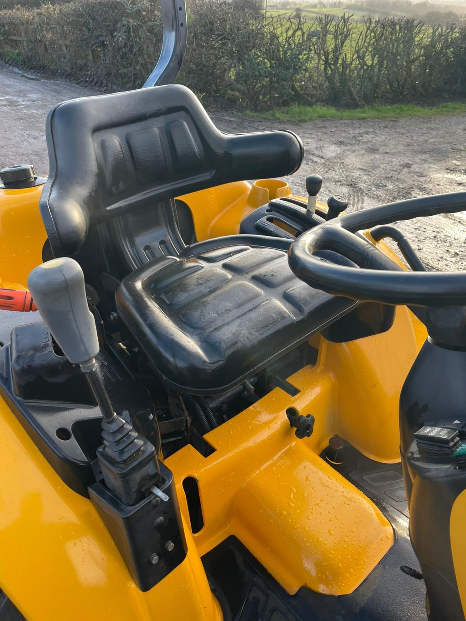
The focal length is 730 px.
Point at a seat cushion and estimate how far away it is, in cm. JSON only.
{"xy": [220, 314], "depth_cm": 119.3}
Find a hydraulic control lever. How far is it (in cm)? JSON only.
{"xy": [83, 350], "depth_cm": 82.2}
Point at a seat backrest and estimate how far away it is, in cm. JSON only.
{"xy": [144, 157], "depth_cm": 143.6}
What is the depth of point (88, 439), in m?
1.035
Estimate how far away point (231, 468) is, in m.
1.214
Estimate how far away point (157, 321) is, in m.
1.175
